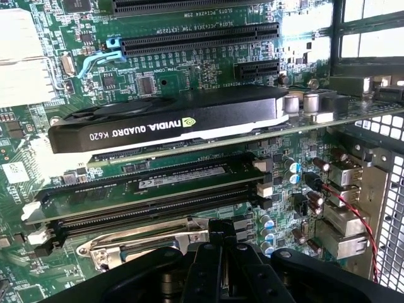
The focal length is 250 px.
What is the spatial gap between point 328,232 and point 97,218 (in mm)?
178

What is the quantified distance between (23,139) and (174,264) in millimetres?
119

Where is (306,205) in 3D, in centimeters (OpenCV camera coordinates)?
(8.1, 4.0, 19.0)

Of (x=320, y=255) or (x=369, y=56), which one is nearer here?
(x=369, y=56)

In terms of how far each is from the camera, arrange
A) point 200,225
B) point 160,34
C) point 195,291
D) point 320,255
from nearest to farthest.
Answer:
point 195,291, point 160,34, point 200,225, point 320,255

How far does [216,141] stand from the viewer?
0.092m

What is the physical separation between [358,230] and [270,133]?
5.71 inches

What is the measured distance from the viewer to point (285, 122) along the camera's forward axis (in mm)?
104

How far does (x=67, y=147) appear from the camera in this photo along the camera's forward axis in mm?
85

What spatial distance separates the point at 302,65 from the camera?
0.533 feet

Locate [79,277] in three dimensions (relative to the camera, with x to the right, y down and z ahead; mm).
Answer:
(-92, 93, 186)

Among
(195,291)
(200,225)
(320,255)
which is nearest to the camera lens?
(195,291)

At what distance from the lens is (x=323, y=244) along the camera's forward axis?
0.684 feet

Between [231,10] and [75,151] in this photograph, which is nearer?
[75,151]

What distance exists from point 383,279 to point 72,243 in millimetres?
230

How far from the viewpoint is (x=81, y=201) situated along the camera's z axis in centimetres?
14.3

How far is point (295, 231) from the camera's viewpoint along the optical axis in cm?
20.8

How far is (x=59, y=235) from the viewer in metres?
0.158

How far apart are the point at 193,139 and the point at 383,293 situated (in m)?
0.077

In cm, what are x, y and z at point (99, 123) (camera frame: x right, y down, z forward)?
(-3.5, -1.0, 8.4)

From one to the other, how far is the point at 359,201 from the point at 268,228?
0.240ft

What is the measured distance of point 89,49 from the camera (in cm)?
13.4

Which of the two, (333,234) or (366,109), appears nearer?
(366,109)
